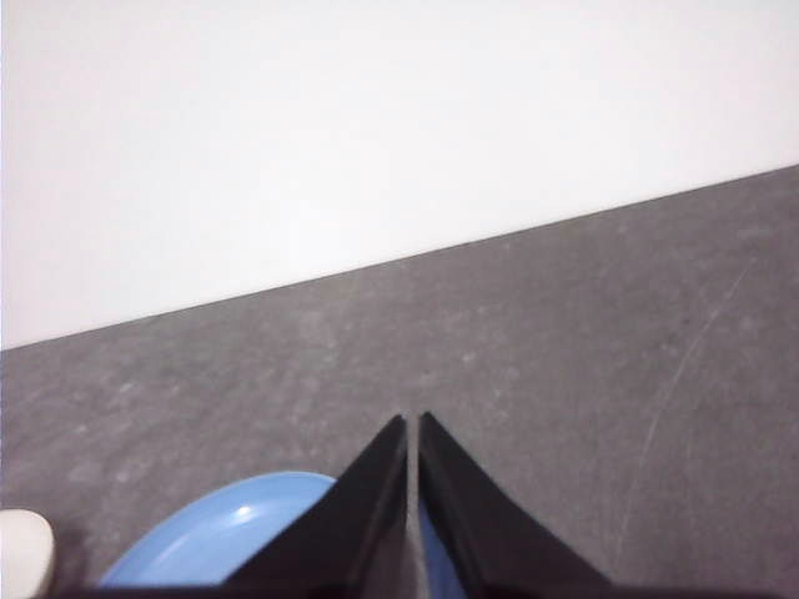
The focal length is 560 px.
Input: Please tell me if, in the camera image, the end effector must shift up or down to be aimed at the blue plate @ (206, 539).
Output: Down, in the camera frame.
Input: left or right of the jaws: the blue plate
Output: I'm going with left.
Input: Along the gripper's forward direction, how far do the fingertips have left to the blue plate in cm?
Output: 20 cm more.
